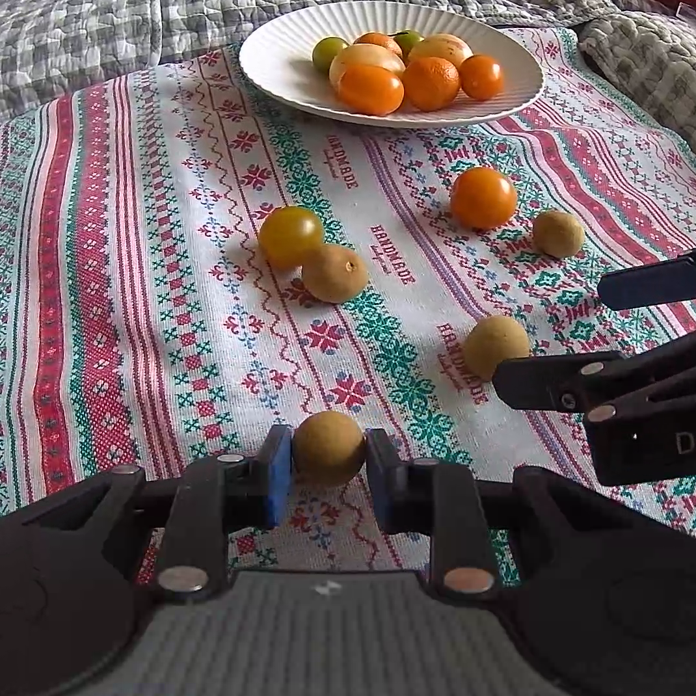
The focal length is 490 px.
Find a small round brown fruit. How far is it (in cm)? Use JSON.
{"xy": [329, 458], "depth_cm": 14.2}
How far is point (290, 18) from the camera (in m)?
0.335
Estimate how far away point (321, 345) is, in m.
0.207
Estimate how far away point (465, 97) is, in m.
0.299
